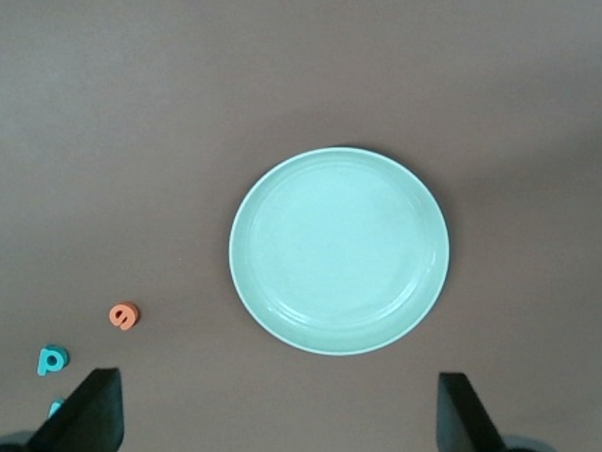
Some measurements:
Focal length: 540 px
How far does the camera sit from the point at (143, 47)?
Approximately 466 mm.
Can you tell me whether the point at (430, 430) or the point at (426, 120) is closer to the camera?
The point at (426, 120).
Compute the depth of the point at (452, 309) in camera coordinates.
Approximately 524 mm.
